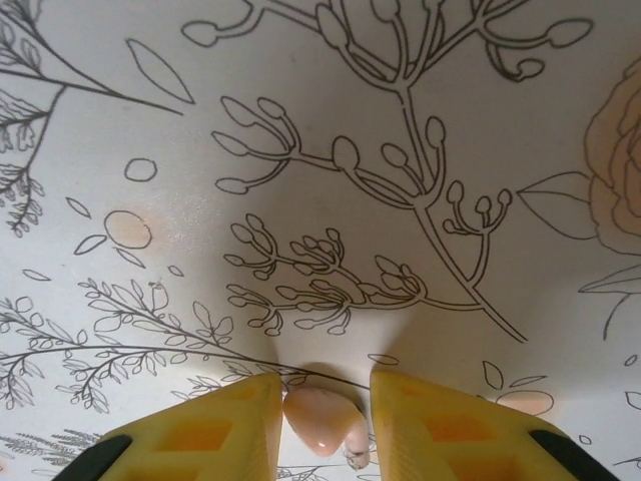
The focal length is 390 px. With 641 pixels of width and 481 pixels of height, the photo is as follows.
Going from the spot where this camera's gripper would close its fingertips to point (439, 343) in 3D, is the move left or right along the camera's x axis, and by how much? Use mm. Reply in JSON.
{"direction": "right", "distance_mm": 23}

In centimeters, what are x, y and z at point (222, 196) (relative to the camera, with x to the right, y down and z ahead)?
(-1.7, -0.7, 6.7)

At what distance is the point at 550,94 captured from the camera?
0.05 meters

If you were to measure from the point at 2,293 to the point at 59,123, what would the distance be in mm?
49

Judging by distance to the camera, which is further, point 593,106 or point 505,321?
point 505,321

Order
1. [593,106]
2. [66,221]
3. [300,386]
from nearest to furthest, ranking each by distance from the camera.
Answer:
[593,106], [66,221], [300,386]

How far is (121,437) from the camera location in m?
0.06

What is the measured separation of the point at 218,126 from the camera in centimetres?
6.0

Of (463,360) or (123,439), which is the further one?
(463,360)

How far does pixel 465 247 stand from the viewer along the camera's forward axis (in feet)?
0.22

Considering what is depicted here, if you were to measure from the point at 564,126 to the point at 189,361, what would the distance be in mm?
89

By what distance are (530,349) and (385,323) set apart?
0.03 m

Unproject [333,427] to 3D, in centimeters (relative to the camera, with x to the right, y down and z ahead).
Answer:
(0.2, 4.3, 8.9)

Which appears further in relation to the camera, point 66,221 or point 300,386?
point 300,386

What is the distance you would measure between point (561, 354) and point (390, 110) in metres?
0.06

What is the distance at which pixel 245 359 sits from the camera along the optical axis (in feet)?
0.30

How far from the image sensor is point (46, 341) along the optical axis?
95 mm

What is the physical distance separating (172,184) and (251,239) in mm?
17

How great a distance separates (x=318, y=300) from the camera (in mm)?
79

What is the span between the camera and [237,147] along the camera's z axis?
6.2 cm

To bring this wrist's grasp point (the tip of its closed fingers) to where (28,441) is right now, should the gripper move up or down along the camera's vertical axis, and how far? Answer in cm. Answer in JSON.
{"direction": "down", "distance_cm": 3.0}

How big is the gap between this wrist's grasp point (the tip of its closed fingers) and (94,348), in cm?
5.8

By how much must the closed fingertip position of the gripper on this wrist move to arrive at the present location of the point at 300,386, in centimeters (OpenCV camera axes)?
(-0.7, 0.0, 0.2)

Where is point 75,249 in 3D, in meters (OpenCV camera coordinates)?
(-0.050, 0.002, 0.078)

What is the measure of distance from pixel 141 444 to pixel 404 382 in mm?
51

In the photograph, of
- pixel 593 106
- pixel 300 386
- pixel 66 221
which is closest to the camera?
pixel 593 106

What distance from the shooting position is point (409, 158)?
0.06 meters
